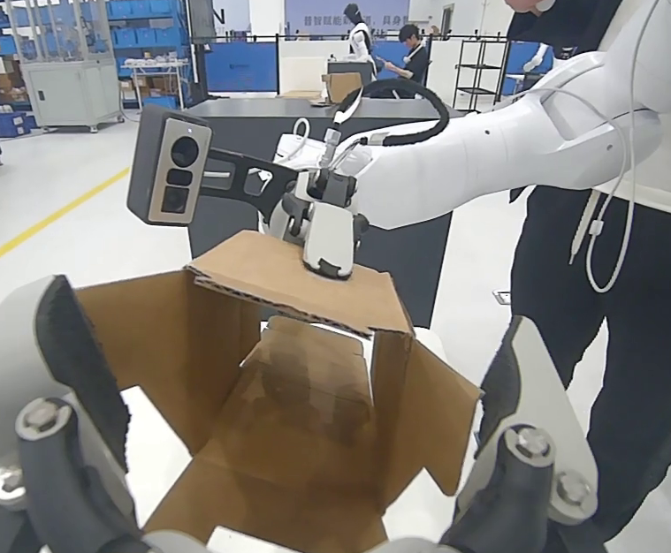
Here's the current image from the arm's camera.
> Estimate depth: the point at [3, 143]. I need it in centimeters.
458.3 cm.
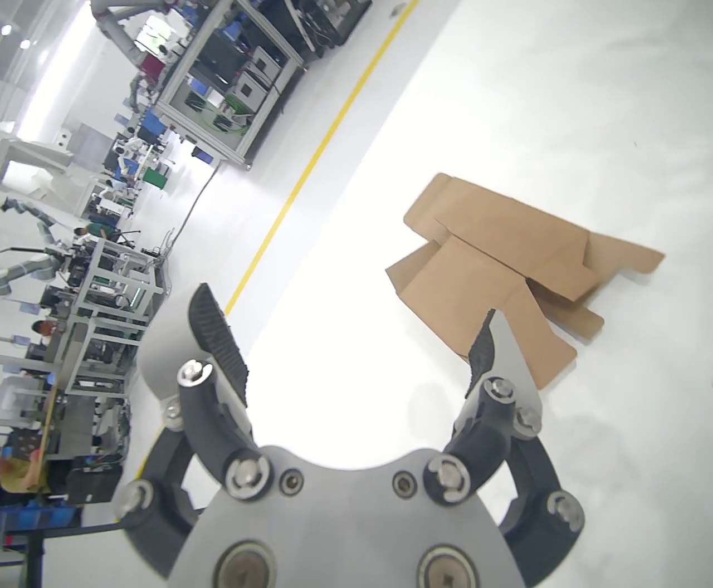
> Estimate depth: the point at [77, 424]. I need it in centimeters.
277.5 cm.
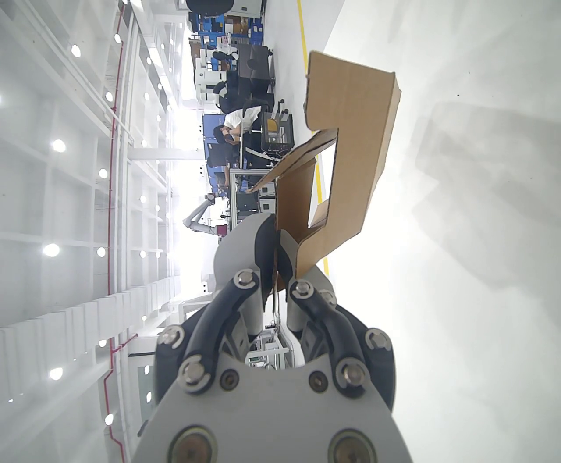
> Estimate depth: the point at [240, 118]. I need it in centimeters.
306.5 cm.
